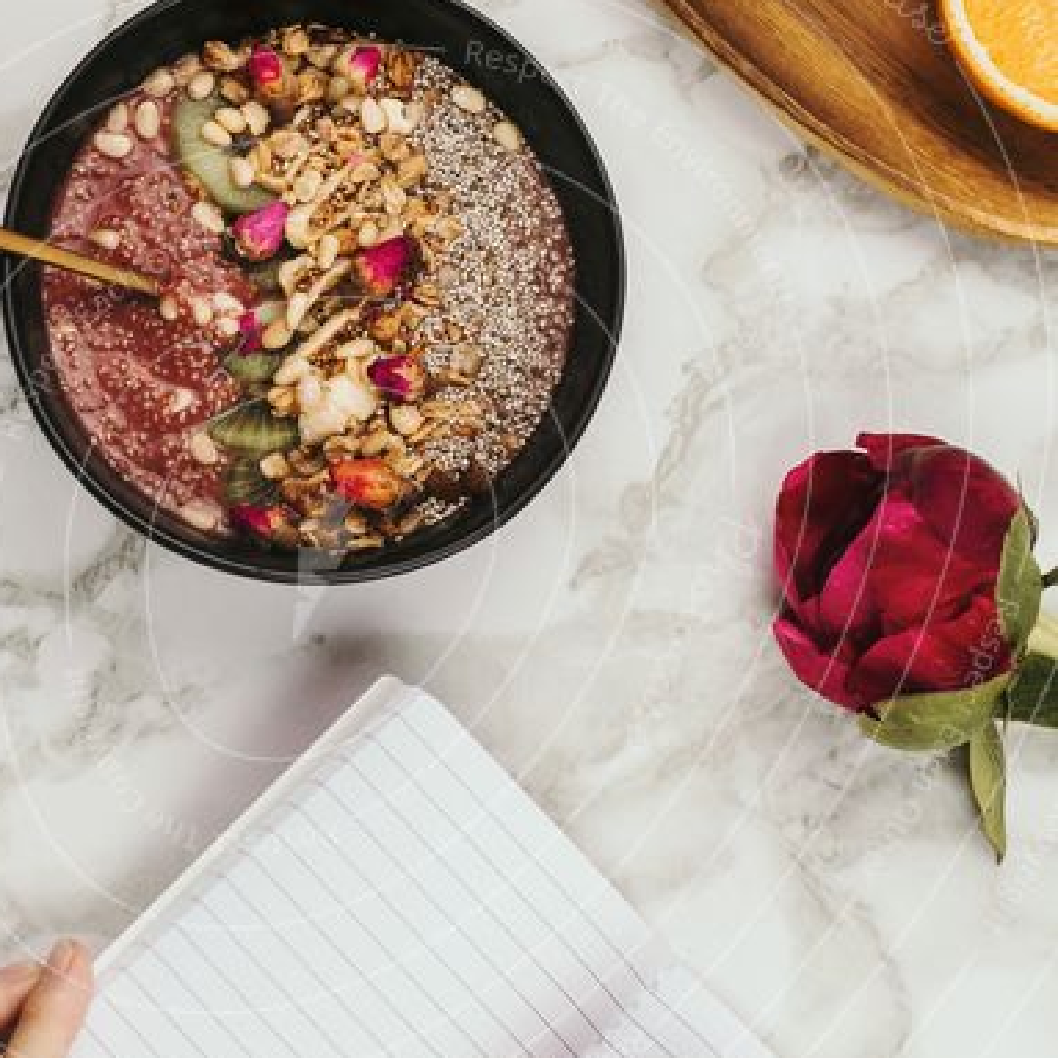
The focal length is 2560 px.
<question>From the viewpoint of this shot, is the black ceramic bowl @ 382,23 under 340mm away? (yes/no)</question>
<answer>No.</answer>
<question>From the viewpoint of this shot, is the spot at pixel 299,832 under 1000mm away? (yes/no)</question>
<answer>Yes.</answer>
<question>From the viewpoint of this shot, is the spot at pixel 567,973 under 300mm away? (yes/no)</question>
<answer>No.</answer>
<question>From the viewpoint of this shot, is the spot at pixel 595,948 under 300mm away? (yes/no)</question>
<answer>No.</answer>
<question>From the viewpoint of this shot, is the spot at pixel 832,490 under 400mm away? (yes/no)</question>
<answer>No.</answer>
